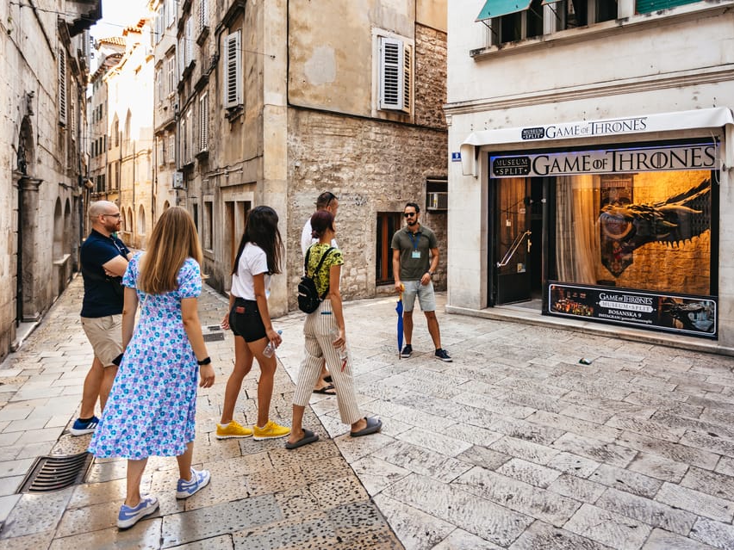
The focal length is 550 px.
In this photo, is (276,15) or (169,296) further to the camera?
(276,15)

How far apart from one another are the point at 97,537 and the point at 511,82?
30.2 ft

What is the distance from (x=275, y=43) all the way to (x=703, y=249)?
866 centimetres

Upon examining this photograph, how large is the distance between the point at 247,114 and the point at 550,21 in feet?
21.7

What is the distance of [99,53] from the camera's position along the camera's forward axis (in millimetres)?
42659

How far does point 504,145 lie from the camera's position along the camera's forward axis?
9895mm

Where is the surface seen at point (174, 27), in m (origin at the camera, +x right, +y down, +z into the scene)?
(-7.91, -10.16, 22.23)

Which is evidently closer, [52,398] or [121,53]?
[52,398]

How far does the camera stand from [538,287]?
39.1 feet

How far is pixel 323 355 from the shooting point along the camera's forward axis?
4594 millimetres

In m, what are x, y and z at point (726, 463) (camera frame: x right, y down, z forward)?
(2.76, 1.45, 4.26)

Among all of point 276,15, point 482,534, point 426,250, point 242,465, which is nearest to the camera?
point 482,534

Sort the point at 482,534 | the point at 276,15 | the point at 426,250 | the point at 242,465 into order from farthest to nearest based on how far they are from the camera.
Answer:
the point at 276,15 → the point at 426,250 → the point at 242,465 → the point at 482,534

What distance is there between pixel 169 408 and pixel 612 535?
2.79 m

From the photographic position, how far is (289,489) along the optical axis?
12.6 ft

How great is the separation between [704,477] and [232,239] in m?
12.5

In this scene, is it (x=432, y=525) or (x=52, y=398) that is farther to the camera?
(x=52, y=398)

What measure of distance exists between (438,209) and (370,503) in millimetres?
11417

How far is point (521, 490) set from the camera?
3.82 meters

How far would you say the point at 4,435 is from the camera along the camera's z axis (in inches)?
189

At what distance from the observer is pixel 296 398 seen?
4.52 meters

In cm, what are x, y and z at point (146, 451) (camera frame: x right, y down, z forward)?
(-135, 108, 330)

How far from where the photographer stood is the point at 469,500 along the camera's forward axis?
367cm
